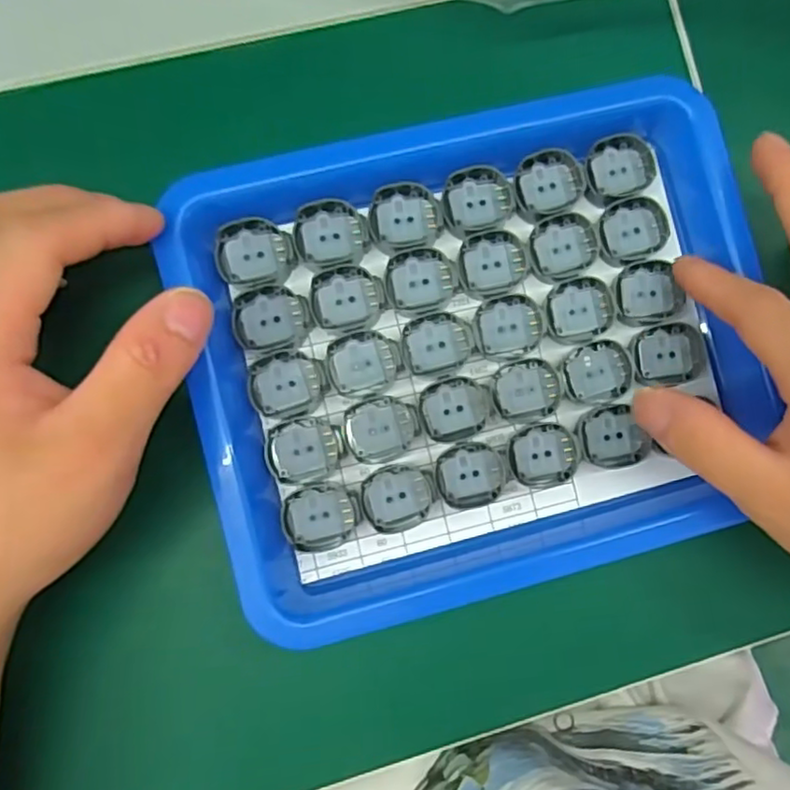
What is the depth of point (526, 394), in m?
0.253
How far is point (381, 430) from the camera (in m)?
0.248
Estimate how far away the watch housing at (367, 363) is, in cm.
25.0
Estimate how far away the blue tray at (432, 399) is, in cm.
25.2
